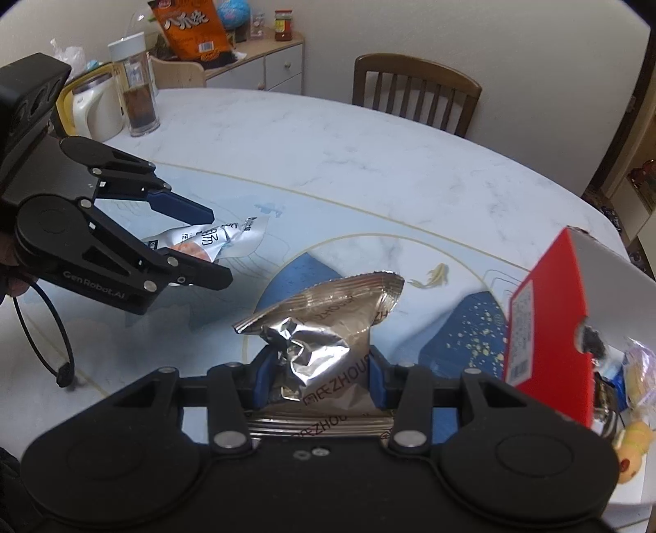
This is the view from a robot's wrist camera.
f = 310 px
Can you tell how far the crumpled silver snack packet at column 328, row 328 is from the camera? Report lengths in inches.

5.0

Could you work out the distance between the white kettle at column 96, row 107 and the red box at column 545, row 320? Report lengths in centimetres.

71.1

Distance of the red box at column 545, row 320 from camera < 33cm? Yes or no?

Yes

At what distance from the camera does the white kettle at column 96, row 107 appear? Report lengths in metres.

0.376

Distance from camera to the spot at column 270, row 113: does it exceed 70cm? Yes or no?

No

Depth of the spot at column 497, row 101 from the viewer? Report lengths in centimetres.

84.2

